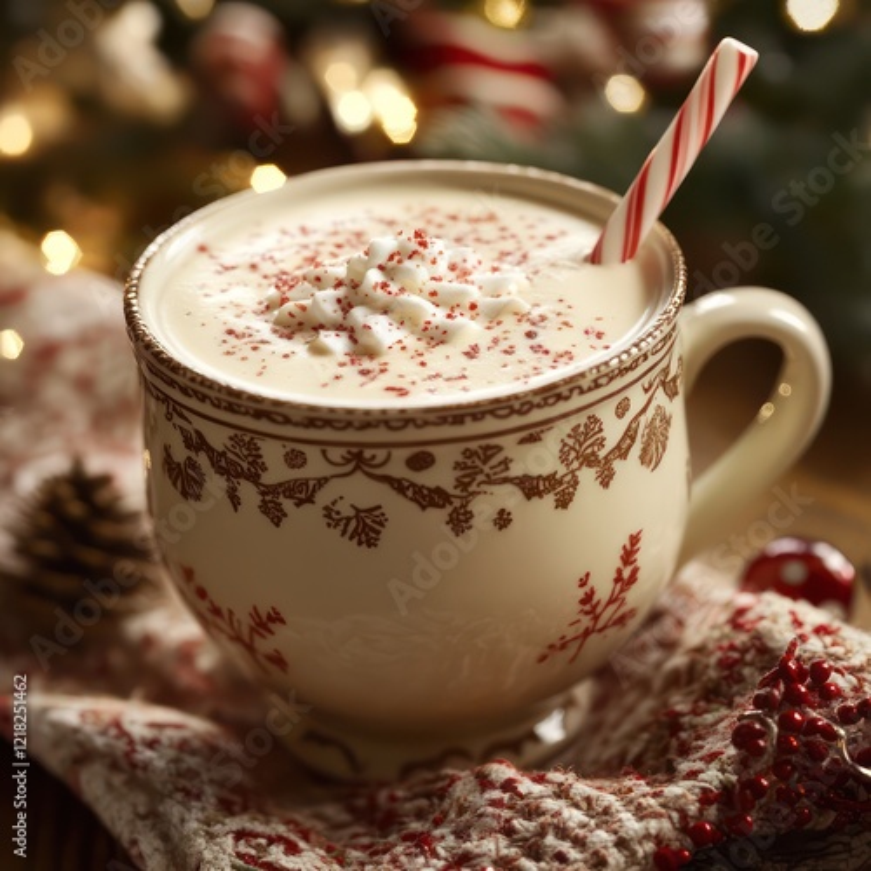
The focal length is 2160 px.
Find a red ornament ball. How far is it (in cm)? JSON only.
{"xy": [803, 573], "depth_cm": 44.6}
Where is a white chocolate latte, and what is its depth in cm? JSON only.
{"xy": [391, 293], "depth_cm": 39.0}
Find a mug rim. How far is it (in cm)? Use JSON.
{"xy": [448, 405], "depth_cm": 36.1}
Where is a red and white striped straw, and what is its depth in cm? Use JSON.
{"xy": [675, 152], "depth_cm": 40.0}
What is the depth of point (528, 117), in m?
0.586
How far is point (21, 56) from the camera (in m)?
0.609
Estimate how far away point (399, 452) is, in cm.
36.5
